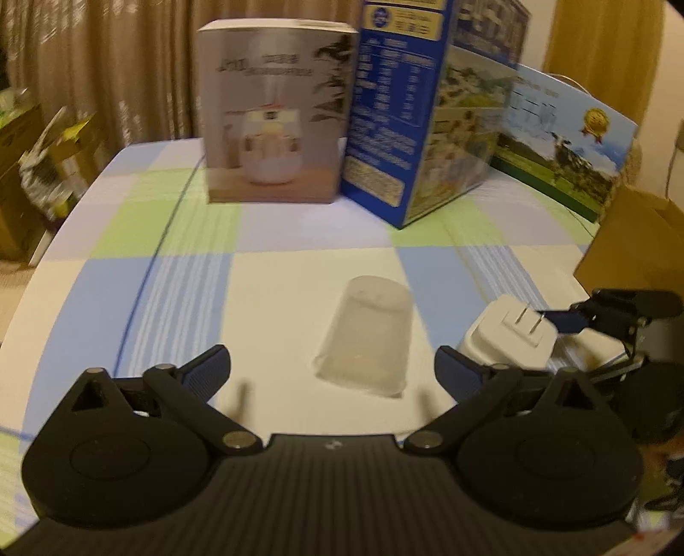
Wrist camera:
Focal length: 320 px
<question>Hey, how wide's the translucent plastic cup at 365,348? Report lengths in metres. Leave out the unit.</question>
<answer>0.057</answer>
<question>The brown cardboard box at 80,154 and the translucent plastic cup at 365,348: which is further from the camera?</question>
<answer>brown cardboard box</answer>
